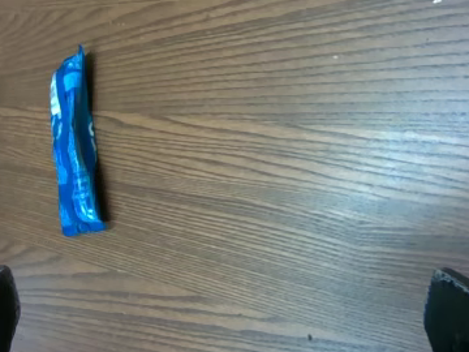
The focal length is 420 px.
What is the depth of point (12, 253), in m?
0.502
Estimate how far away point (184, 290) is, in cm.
39.5
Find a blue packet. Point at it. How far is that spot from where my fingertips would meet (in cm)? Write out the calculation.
Where the fingertips would meet: pixel (218, 290), depth ≈ 9.5 cm
Blue packet: pixel (73, 136), depth ≈ 43.3 cm
Forward = object depth − fingertip depth = 43.3 − 9.5 = 33.8 cm
Right of the fingertips ≈ -14.9 cm
Down from the fingertips ≈ -3.3 cm
Straight-line distance = √(forward² + right² + down²) = √(33.8² + (-14.9)² + (-3.3)²) = 37.1 cm
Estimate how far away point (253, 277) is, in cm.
36.7
